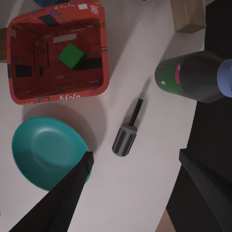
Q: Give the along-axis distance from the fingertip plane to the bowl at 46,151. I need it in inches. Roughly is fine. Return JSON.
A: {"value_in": 3}
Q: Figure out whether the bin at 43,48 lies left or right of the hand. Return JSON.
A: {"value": "left"}
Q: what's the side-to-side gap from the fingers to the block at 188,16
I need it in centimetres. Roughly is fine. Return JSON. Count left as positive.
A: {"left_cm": -7}
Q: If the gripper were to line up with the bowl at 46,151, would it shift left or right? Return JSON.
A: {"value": "left"}
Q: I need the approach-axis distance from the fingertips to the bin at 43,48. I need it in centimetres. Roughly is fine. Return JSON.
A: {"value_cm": 6}
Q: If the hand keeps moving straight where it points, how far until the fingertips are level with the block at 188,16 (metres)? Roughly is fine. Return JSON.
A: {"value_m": 0.04}
